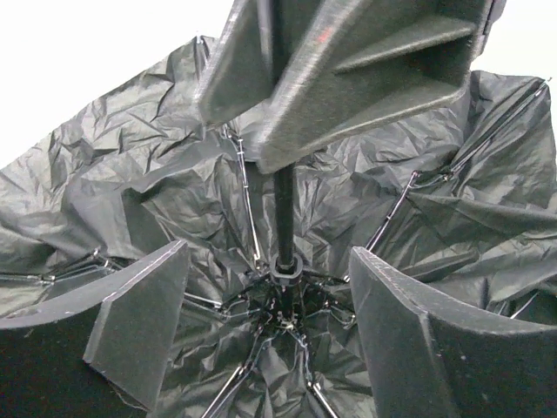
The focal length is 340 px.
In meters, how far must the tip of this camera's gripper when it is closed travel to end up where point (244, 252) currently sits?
0.229

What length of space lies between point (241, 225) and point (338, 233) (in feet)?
0.367

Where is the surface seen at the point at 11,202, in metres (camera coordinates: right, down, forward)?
(-0.314, -0.013, 0.393)

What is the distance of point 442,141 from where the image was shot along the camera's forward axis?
40.5cm

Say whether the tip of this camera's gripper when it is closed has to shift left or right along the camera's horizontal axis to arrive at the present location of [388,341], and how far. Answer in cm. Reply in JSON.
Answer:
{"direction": "right", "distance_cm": 3.5}

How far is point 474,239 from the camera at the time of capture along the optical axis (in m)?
0.345

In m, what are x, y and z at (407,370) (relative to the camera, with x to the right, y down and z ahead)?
(0.029, 0.036, 0.077)

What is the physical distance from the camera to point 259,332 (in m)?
0.323

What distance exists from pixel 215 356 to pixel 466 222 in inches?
10.84

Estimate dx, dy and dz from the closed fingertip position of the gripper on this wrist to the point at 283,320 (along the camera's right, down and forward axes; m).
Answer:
(0.009, 0.081, 0.168)

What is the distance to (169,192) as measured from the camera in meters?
0.371

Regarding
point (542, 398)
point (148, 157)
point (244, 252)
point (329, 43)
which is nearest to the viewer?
point (542, 398)

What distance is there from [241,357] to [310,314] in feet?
0.248

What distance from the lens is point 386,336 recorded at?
3.64 inches

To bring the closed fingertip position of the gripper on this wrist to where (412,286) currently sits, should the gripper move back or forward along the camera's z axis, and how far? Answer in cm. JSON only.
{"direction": "back", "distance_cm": 5.3}

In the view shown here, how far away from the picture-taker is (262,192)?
41.7cm

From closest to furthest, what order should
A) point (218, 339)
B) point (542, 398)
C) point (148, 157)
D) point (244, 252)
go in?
point (542, 398)
point (218, 339)
point (244, 252)
point (148, 157)

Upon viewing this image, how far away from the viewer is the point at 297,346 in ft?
1.034

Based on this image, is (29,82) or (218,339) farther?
(29,82)

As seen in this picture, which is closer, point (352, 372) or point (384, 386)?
point (384, 386)

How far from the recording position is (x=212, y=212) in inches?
15.61

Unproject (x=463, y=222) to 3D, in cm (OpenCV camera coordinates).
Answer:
(18.2, 0.9, 33.7)

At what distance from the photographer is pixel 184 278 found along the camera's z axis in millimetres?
142

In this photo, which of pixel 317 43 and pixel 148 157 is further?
pixel 148 157

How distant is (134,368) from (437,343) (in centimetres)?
7.9

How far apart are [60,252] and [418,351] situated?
39.0cm

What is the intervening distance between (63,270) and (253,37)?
33.2 cm
